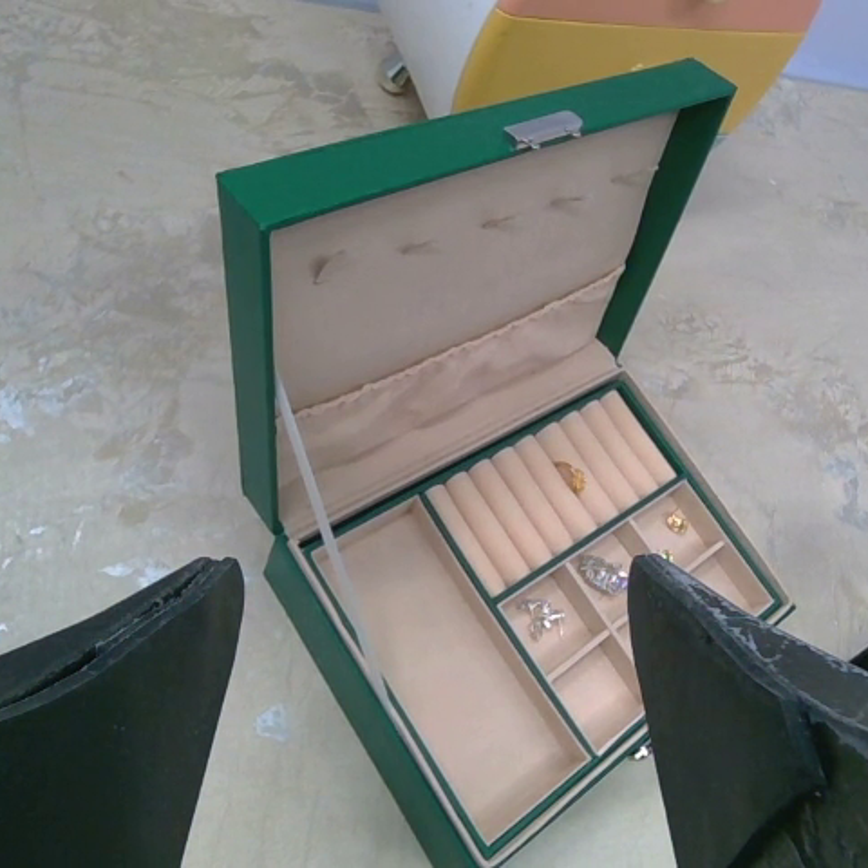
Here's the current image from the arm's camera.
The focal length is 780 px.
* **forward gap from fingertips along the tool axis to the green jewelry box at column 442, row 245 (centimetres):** 18.6
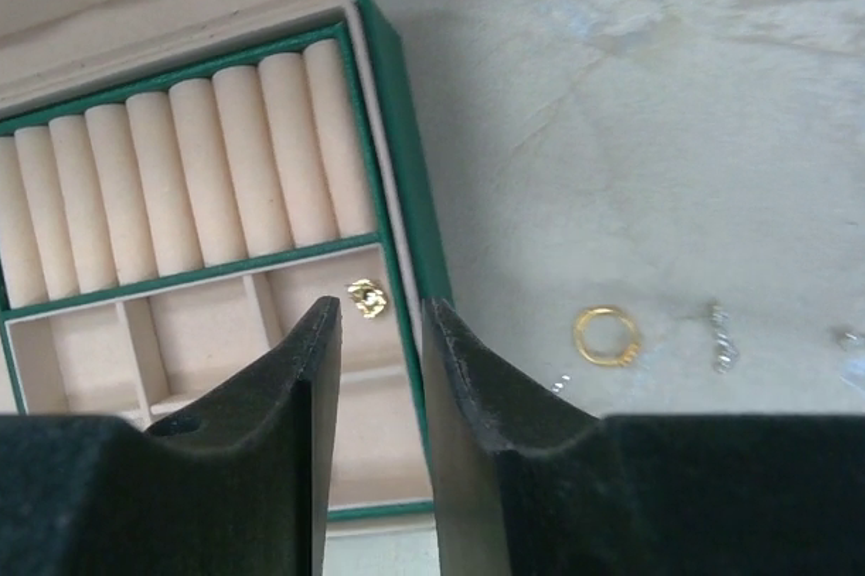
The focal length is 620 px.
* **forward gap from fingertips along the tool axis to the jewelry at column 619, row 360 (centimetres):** 3.0
